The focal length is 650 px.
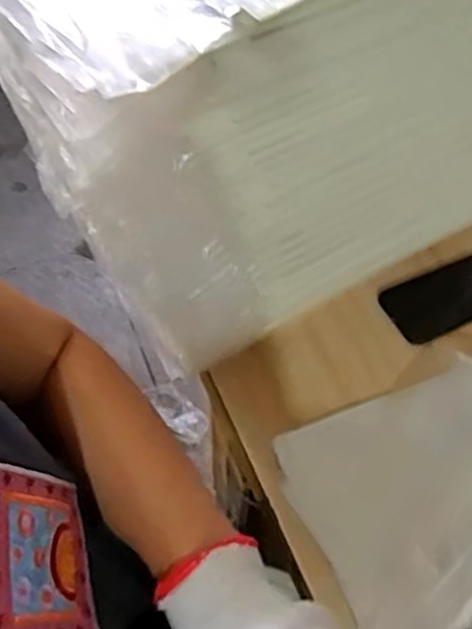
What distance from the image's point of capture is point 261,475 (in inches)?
23.89

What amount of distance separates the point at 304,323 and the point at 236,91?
34.8 cm

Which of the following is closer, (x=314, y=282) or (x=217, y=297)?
(x=217, y=297)

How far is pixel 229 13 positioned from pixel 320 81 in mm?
99

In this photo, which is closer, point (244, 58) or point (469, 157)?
point (244, 58)

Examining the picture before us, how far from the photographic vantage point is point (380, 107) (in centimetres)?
48.3

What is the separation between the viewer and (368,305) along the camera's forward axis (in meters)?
0.73

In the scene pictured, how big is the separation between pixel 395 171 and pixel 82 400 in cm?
33.1

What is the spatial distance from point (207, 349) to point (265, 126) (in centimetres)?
25.9

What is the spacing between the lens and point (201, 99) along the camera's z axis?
1.275 ft

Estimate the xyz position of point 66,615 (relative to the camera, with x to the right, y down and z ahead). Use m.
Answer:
(-0.079, 0.142, 0.309)

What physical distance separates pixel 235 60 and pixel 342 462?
1.226 ft

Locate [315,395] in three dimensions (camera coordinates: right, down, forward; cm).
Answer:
(8.1, 8.2, 65.0)

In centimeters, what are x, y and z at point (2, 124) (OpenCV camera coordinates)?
(-71.3, -58.0, 207.3)

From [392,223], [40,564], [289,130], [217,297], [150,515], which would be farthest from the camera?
[392,223]

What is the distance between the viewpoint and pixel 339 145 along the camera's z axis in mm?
489

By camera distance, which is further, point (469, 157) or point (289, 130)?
point (469, 157)

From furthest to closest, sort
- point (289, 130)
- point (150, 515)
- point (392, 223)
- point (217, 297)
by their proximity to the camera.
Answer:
1. point (392, 223)
2. point (217, 297)
3. point (289, 130)
4. point (150, 515)

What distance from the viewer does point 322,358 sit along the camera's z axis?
2.223 ft

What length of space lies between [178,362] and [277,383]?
0.10m

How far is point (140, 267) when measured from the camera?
1.525ft

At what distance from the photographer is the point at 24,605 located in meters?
0.28

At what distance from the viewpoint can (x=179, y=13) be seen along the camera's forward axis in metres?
0.34
